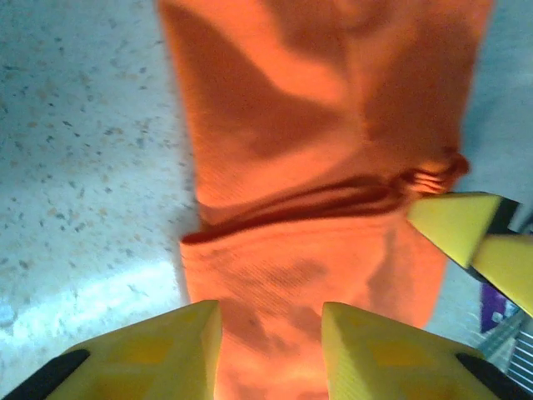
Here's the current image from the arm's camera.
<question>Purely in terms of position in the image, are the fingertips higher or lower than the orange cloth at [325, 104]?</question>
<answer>lower</answer>
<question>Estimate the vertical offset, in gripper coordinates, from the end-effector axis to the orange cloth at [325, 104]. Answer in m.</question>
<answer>up 0.042 metres</answer>
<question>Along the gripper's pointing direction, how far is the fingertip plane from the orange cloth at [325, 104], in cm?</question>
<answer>approximately 9.7 centimetres</answer>
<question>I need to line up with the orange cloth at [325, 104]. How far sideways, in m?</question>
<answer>right 0.026 metres</answer>
